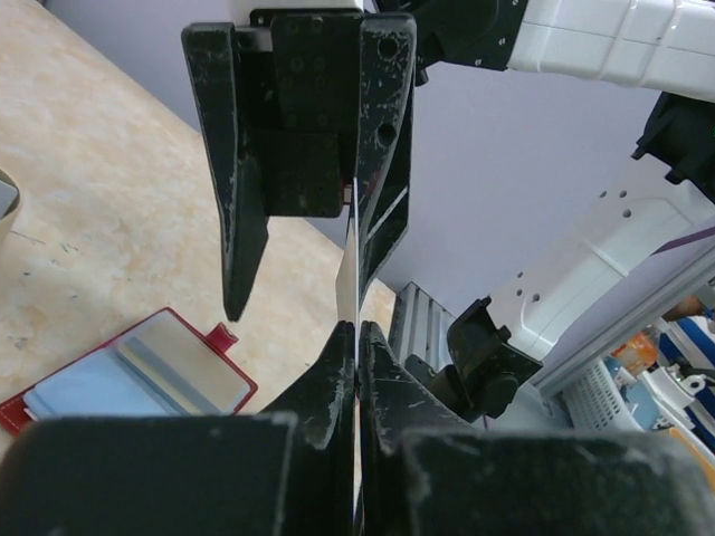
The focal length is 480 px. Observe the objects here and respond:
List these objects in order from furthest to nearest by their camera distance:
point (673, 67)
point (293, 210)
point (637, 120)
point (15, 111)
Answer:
point (637, 120) > point (15, 111) > point (673, 67) > point (293, 210)

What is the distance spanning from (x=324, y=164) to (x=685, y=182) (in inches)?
11.67

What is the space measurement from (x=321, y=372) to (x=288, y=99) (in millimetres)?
151

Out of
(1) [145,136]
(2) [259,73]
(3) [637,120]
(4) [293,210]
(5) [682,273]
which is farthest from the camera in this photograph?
(5) [682,273]

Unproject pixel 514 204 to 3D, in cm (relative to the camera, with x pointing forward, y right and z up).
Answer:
(74.5, 24.2, 9.7)

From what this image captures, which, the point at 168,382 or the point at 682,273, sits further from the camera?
the point at 682,273

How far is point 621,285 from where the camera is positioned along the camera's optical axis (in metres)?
0.76

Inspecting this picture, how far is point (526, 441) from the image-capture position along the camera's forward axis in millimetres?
32

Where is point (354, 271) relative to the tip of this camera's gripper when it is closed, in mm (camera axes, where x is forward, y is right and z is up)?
(48, -1, 18)

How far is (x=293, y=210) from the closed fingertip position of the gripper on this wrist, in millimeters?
120

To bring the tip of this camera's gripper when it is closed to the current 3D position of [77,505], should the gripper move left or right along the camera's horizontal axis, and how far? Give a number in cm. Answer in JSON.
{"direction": "left", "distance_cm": 1.7}

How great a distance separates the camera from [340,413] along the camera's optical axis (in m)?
0.08

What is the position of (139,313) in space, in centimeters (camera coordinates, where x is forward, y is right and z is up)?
(38.5, -17.5, -3.6)

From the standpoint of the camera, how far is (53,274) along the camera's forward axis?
14.04 inches

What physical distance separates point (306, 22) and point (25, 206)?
0.32 metres

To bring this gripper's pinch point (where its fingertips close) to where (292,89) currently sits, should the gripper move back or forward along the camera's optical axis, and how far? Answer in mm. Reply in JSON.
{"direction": "forward", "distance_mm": 62}

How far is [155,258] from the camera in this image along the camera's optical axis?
44.4 cm

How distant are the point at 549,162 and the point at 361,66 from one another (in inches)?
23.44

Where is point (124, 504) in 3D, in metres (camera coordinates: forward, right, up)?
(0.030, -0.014, -0.015)

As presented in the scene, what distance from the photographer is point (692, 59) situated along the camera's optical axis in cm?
30.9

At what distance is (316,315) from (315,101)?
1.200ft

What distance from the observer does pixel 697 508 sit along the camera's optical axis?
0.096 feet

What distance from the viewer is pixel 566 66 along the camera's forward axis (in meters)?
0.30

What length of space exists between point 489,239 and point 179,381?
0.56m

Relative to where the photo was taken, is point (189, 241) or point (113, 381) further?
point (189, 241)

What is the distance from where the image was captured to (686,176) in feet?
1.19

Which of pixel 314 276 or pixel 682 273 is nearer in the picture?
pixel 314 276
